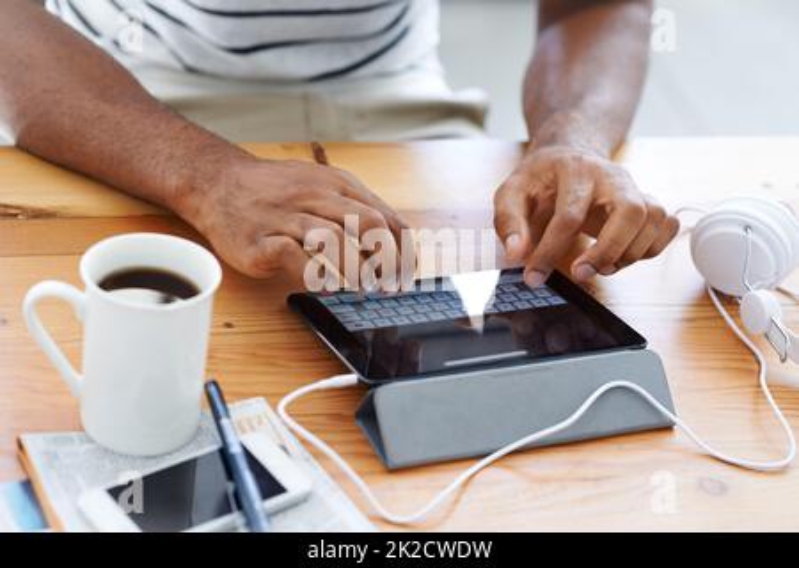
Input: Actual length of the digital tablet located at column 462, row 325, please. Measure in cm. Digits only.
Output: 21.6
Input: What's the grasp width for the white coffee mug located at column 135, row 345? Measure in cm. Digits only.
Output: 9.2
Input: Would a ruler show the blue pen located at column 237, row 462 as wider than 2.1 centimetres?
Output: no
